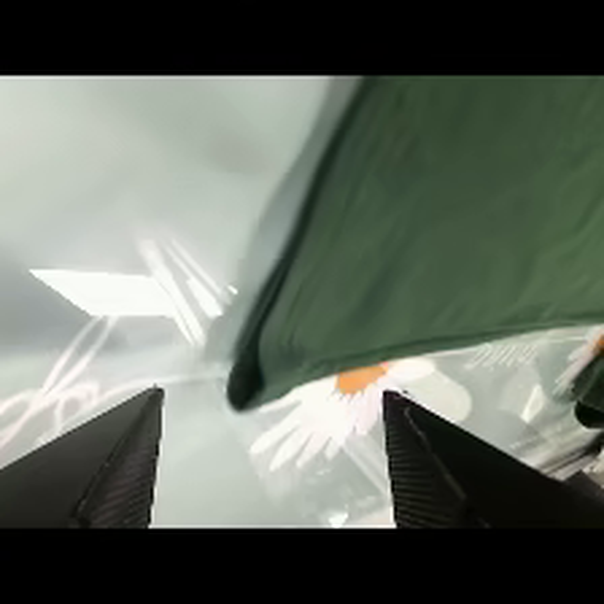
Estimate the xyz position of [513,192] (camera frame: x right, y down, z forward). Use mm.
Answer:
(92, -47, 256)

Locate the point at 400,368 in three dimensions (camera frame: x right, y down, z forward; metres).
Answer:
(0.054, 0.025, 0.294)

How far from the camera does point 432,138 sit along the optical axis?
0.20m

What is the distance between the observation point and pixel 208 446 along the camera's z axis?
23.5cm

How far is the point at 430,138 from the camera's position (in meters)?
0.20

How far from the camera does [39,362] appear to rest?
163mm

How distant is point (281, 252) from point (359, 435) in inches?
5.88

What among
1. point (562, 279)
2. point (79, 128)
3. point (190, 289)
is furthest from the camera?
point (562, 279)

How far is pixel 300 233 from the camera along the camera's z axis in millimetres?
192

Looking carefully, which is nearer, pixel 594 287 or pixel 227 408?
pixel 227 408

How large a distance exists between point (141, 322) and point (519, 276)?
207 mm

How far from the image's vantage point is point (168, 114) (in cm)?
14.0

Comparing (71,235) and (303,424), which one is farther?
(303,424)

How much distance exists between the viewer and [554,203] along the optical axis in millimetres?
285

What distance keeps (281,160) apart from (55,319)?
0.07m

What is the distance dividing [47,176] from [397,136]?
4.11 inches

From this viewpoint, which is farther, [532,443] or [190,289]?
[532,443]

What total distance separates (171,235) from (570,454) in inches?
25.72

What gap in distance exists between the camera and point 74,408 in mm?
181

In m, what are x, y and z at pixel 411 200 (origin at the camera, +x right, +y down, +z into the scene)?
(0.043, -0.037, 0.216)

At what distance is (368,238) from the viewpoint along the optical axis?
21.5 centimetres

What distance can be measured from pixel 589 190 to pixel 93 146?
24.6 centimetres

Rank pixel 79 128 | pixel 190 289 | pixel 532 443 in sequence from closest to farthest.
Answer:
pixel 79 128, pixel 190 289, pixel 532 443
